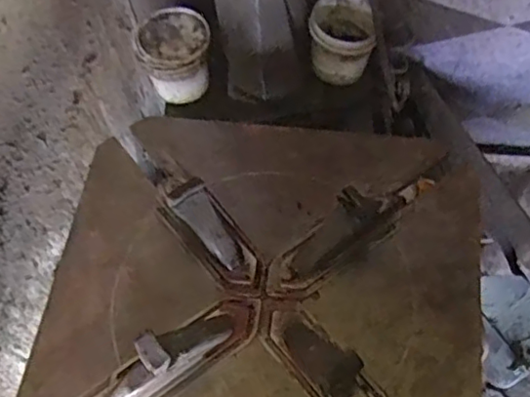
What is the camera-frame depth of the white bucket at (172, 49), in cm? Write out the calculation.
Edge pixels: (173, 7), (173, 105)
Actual size across the line of sight ≈ 18.0 cm
Size in the image = 105 - 7 = 98 px
Focal length ≈ 610 px
Depth = focal length × actual size / size in the image = 610 × 18.0 / 98 = 112.0 cm
